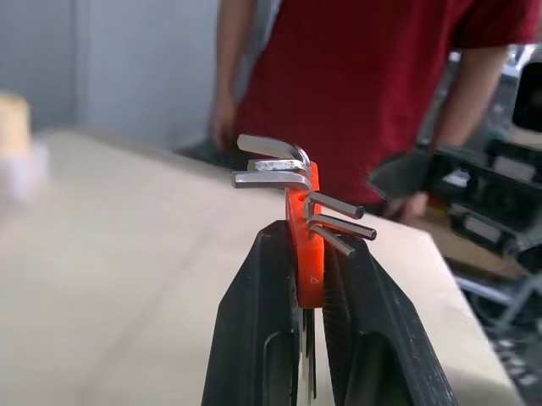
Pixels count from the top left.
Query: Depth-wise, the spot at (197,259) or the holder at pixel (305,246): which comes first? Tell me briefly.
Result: Pretty sure it's the holder at pixel (305,246).
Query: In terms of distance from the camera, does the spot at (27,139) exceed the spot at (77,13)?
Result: Nope.
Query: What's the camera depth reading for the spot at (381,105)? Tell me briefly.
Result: 25.0 in from the camera.
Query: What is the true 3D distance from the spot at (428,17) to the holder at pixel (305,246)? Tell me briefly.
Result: approx 25.9 in
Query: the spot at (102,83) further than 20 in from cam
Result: Yep.
